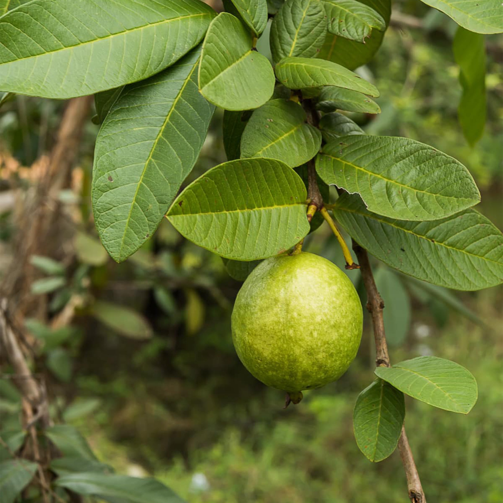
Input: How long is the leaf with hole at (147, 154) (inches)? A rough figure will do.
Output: 4 inches
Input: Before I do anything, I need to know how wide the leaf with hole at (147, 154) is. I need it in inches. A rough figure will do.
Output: 2 inches
